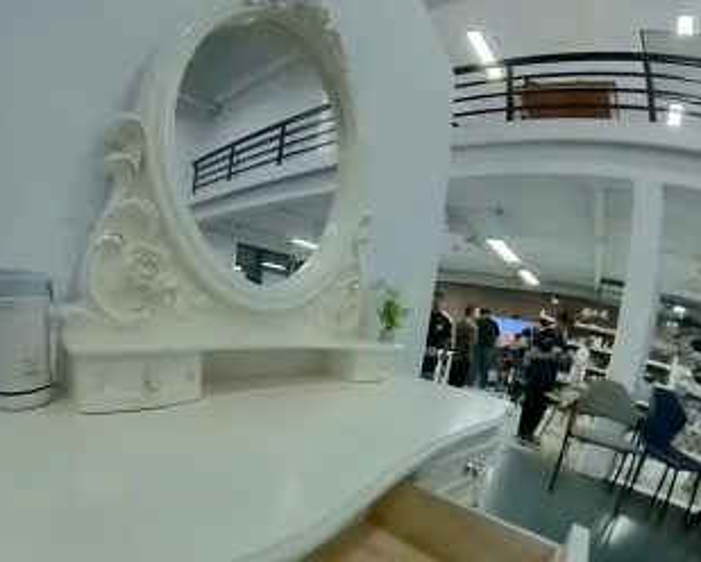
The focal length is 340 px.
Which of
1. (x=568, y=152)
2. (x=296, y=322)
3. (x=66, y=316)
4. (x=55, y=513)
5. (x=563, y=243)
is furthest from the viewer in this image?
(x=563, y=243)

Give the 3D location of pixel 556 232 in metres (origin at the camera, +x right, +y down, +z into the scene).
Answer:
(2.761, -0.788, 4.525)

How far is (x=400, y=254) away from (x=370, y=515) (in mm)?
834

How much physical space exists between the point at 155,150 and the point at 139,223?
0.12 meters

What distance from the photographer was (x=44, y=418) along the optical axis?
0.29 metres

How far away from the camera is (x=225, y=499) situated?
0.698 ft

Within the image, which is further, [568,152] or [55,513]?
[568,152]

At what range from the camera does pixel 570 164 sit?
2851 millimetres

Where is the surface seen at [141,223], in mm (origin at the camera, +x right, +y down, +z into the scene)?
(-312, -106, 486)

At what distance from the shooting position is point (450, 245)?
5041 millimetres

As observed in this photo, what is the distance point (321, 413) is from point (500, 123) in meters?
3.52

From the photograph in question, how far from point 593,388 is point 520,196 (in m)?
2.31

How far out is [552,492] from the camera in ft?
6.22

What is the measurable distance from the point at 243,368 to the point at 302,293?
21.7 cm

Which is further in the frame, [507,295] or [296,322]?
[507,295]

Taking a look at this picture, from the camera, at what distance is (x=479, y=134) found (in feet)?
10.88

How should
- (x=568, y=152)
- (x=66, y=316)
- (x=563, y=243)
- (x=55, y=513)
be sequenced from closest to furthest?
1. (x=55, y=513)
2. (x=66, y=316)
3. (x=568, y=152)
4. (x=563, y=243)

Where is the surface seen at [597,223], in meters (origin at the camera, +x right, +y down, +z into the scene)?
(2.819, -0.828, 3.730)

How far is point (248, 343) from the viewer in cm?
51.2

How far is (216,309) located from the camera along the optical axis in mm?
595

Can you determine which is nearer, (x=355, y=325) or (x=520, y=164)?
(x=355, y=325)

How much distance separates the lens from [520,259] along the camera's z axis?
4891mm

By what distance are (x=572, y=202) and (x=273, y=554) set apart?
4.24 meters
